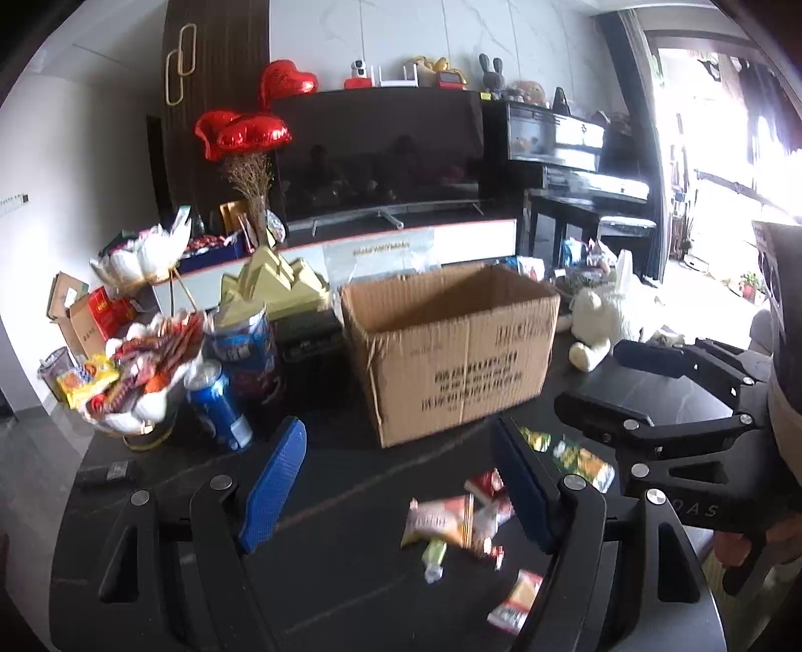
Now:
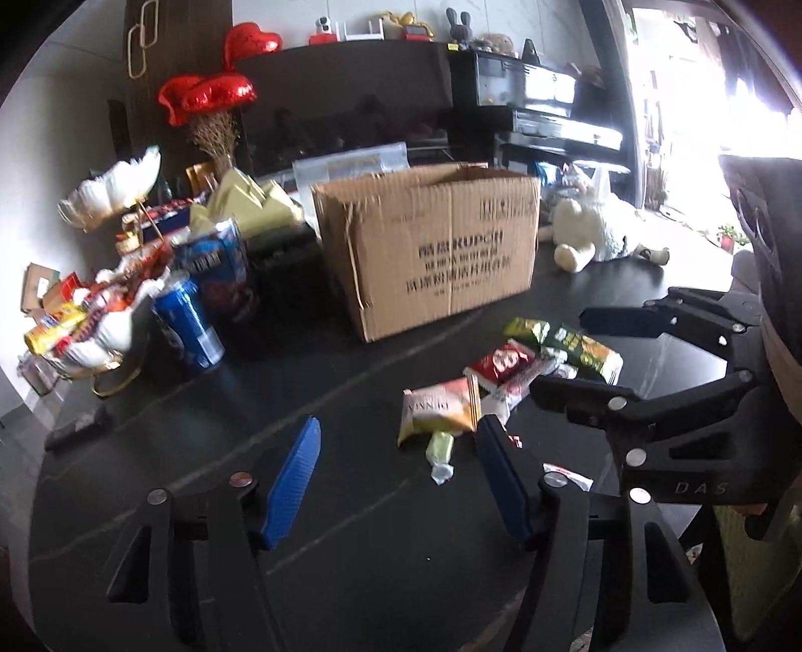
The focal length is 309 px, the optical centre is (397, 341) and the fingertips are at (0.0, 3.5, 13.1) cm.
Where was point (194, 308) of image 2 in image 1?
[227, 401]
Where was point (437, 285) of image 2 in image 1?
[451, 402]
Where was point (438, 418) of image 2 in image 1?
[435, 533]
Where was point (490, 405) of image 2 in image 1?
[482, 521]
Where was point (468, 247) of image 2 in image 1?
[482, 370]
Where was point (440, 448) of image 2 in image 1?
[434, 554]
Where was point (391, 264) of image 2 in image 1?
[408, 389]
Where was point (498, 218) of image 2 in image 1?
[514, 341]
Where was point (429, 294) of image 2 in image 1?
[442, 410]
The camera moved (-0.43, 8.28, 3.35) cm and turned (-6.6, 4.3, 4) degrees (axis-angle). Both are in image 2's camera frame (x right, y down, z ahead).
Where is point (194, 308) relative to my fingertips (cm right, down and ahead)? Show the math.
Same point in image 1: (227, 401)
Lens distortion: too large to triangulate
Depth: about 27.3 cm
Right of the camera: about -21.4 cm
Down from the camera: about -3.4 cm
From the fingertips = (right, down, depth) - fingertips = (-21.4, -3.4, 27.3) - (0.0, 3.5, 13.1) = (-21.4, -6.9, 14.2) cm
Between the fingers? no
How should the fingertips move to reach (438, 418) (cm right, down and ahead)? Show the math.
Same point in image 1: (435, 533)
Lens distortion: too large to triangulate
Depth: about 21.9 cm
Right of the camera: about 3.0 cm
Down from the camera: about 5.6 cm
From the fingertips = (right, down, depth) - fingertips = (3.0, 5.6, 21.9) - (0.0, 3.5, 13.1) = (3.0, 2.1, 8.8) cm
Between the fingers? no
